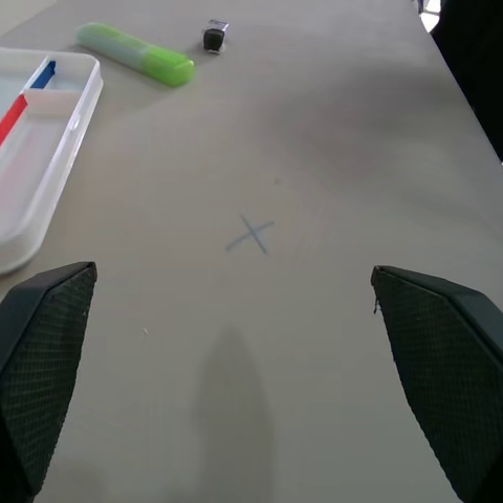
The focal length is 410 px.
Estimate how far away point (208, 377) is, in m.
0.150
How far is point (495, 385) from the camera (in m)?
0.061
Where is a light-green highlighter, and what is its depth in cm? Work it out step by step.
Position in the image: (167, 65)
Edges: (129, 66), (140, 39)
Span in the image = √((140 − 129)² + (66 − 39)²) = 29 px
Actual span ≈ 2.3 cm
Distance from the camera = focal length × actual span ÷ span in the image = 410 × 2.3 ÷ 29 = 32.5 cm
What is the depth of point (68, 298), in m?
0.082
